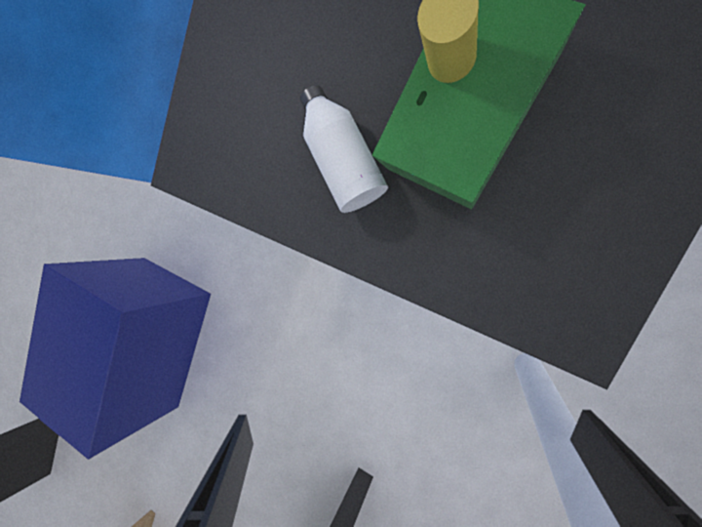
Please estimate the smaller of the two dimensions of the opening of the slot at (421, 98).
approximately 7 mm

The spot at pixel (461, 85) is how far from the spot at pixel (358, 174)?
approximately 127 mm

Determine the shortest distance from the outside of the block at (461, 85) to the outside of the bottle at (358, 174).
approximately 6 mm

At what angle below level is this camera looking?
approximately 70°

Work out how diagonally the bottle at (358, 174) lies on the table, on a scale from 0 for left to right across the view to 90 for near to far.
approximately 62°

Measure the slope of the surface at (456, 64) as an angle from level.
approximately 90°

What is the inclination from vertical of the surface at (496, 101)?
approximately 90°

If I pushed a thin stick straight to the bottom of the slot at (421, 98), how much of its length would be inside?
approximately 7 mm

